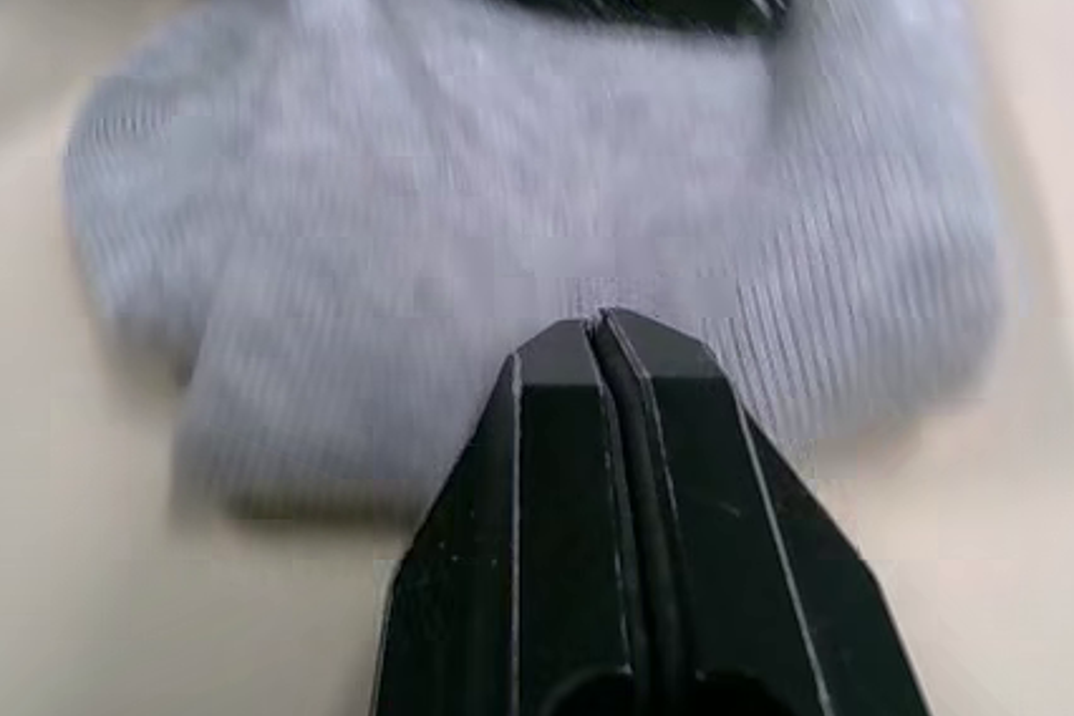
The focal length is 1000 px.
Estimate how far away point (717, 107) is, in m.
0.12
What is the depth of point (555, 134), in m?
0.11
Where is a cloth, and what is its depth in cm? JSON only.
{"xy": [369, 170], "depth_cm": 10.5}
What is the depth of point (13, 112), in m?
0.16
